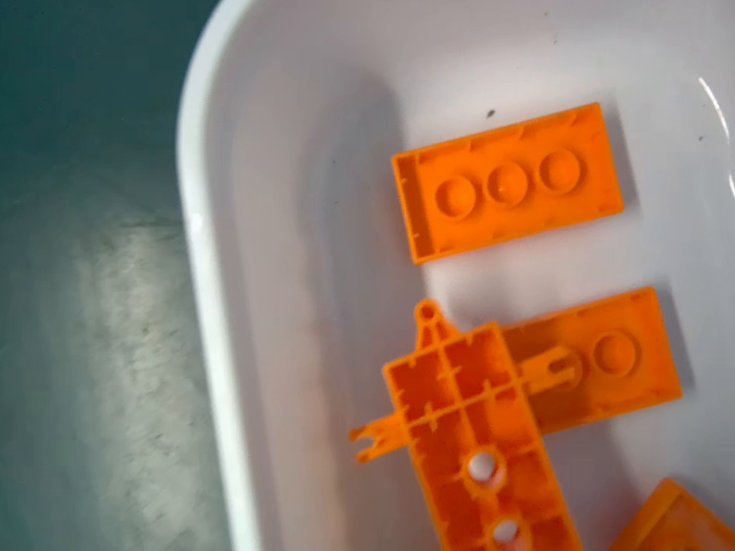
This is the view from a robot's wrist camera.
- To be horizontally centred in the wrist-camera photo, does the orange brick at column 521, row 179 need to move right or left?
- left
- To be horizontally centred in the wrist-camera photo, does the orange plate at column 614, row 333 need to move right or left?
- left
